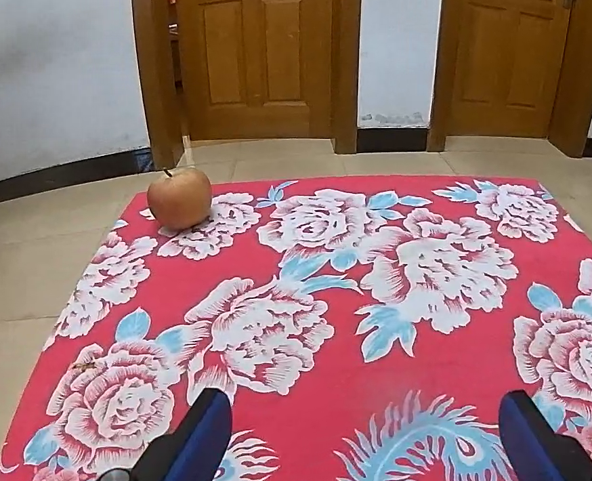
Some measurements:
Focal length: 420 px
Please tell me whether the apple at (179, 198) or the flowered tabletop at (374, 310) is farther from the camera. the apple
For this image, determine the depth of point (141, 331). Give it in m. 0.32 m
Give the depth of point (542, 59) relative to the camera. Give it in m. 1.89 m
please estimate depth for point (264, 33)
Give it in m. 1.87 m
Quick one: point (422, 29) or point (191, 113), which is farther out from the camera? point (191, 113)
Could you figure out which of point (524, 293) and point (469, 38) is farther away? point (469, 38)
